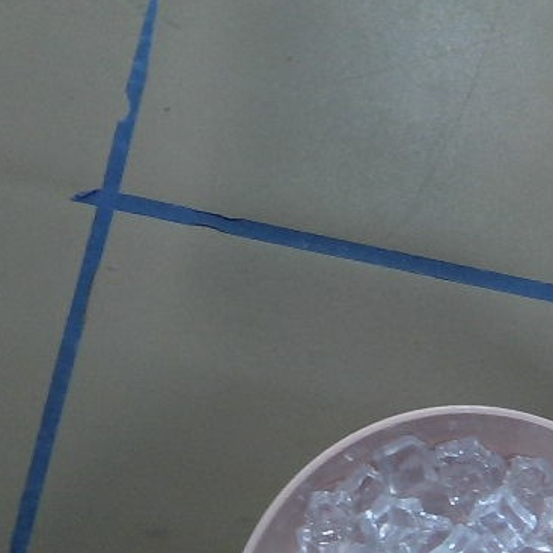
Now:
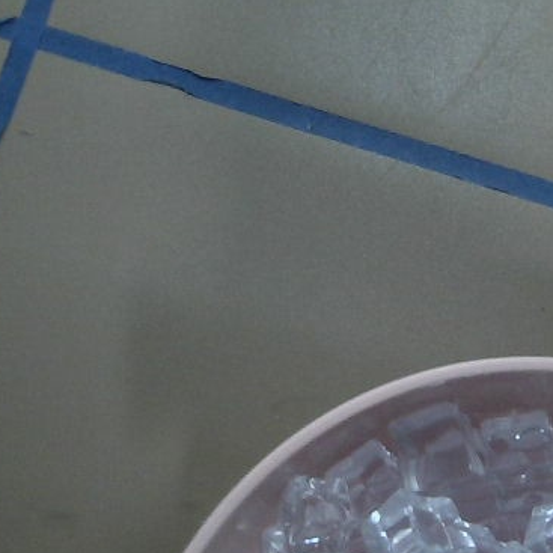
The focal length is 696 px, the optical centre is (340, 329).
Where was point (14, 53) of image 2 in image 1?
[99, 214]
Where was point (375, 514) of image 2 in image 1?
[368, 512]
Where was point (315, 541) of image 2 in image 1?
[330, 533]
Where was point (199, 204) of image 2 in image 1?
[234, 307]
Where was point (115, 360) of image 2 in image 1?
[185, 421]
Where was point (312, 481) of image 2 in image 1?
[325, 493]
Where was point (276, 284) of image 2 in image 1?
[292, 358]
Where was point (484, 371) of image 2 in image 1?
[420, 419]
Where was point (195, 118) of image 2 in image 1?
[226, 248]
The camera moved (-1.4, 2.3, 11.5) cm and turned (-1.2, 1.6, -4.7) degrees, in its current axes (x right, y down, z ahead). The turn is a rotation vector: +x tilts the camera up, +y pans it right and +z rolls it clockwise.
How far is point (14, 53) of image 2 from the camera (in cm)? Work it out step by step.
In image 1: (99, 214)
Lens distortion: small
With the camera's turn undone = (99, 214) rotated by (1.2, -1.6, 4.7) degrees = (87, 177)
Shift in y = 177 − 53 = 124 px
Pixels from centre = 177 − 329 = -152 px
Depth = (focal length × move down − pixels from centre × move ahead) ÷ shift = (696 × 2.3 − (-152) × 11.5) ÷ 124 = (1600.8 − (-1748)) ÷ 124 = 3348.8 ÷ 124 = 27.0 cm
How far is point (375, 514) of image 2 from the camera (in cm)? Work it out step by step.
In image 1: (368, 512)
Lens distortion: small
With the camera's turn undone = (368, 512) rotated by (1.2, -1.6, 4.7) degrees = (334, 497)
Shift in x = 334 − 375 = -41 px
Pixels from centre = 334 − 340 = -6 px
Depth = (focal length × move right − pixels from centre × move ahead) ÷ shift = (696 × (-1.4) − (-6) × 11.5) ÷ (-41) = (-974.4 − (-69)) ÷ (-41) = -905.4 ÷ (-41) = 22.1 cm
